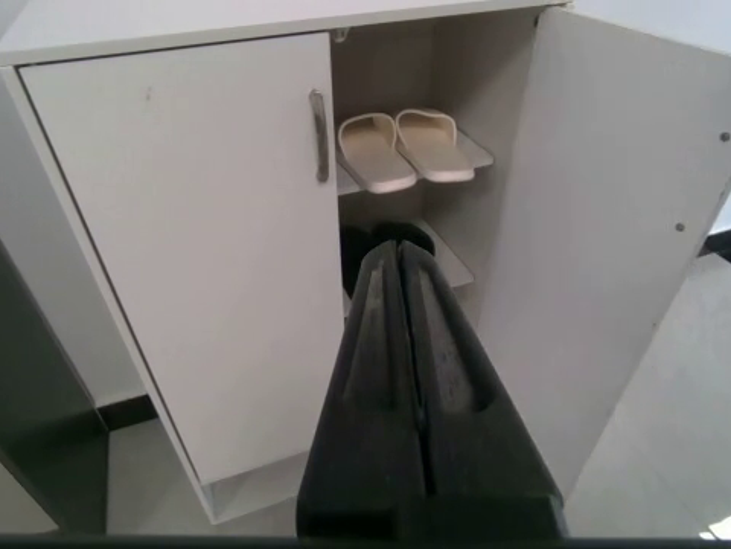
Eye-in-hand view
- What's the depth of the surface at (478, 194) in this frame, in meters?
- roughly 0.699 meters
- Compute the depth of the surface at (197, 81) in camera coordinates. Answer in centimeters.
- roughly 40.4 centimeters
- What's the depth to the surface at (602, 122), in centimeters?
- roughly 48.4 centimeters
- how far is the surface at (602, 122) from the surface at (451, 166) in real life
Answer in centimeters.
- roughly 16.2 centimeters
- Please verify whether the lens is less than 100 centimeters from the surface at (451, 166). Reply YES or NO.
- YES
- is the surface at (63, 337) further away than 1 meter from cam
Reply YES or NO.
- NO
